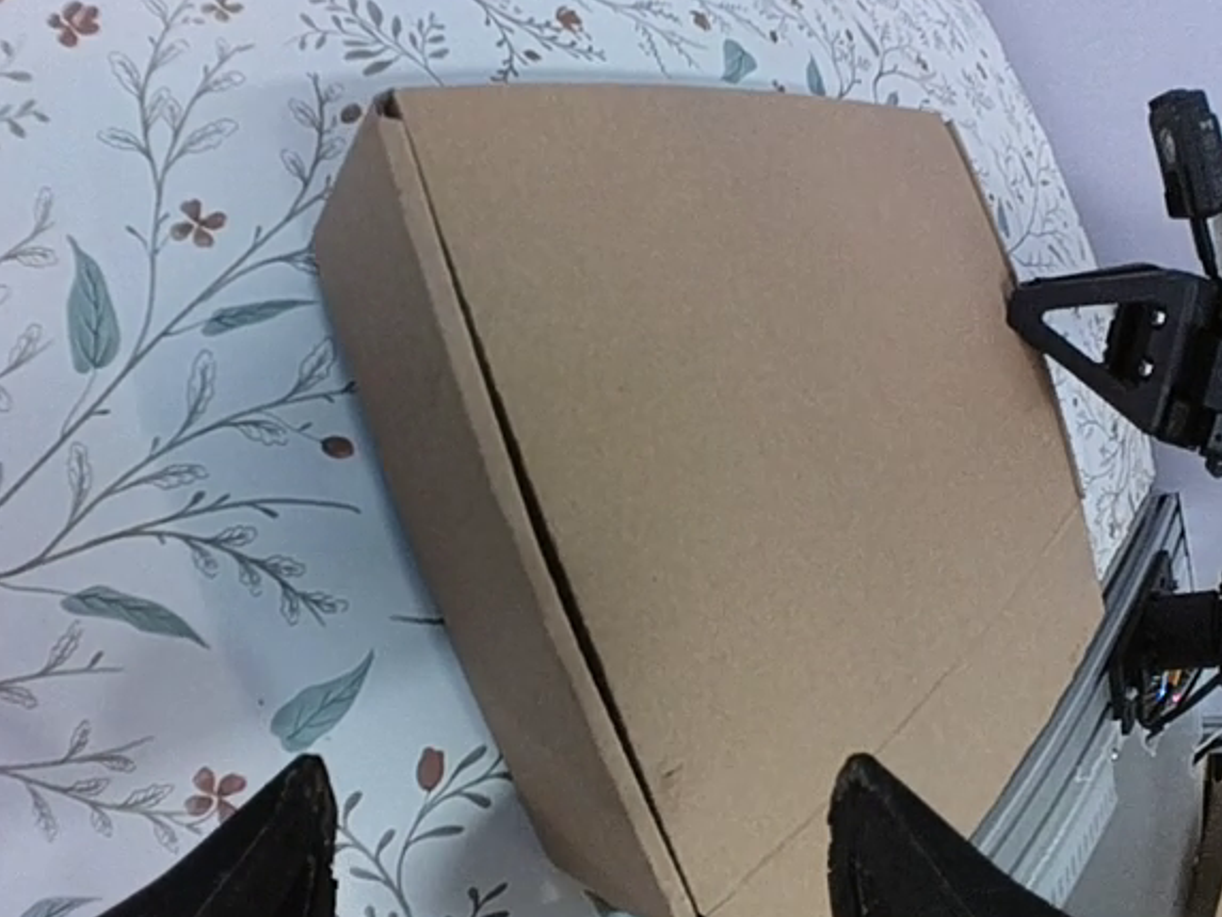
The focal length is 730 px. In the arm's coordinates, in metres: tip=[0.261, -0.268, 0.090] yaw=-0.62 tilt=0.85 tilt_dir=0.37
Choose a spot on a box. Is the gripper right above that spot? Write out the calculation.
Box: at (713, 421)
Going straight down, the gripper lands at: (391, 714)
Error right in the picture ≈ 0.051 m
Error up in the picture ≈ 0.068 m
Picture right, in the arm's axes = (cos(yaw), sin(yaw)) = (cos(-0.62), sin(-0.62)) = (0.814, -0.581)
Picture up, in the arm's axes = (-sin(yaw), cos(yaw)) = (0.581, 0.814)
Move = error right × picture right + error up × picture up = 0.051 × (0.814, -0.581) + 0.068 × (0.581, 0.814) = (0.081, 0.026) m
Goal = tip + move = (0.261, -0.268) + (0.081, 0.026) = (0.342, -0.242) m
Distance to move = √(0.081² + 0.026²) = 0.085 m
Lined up (within 0.02 m)? 0.085 ≥ 0.02, so no
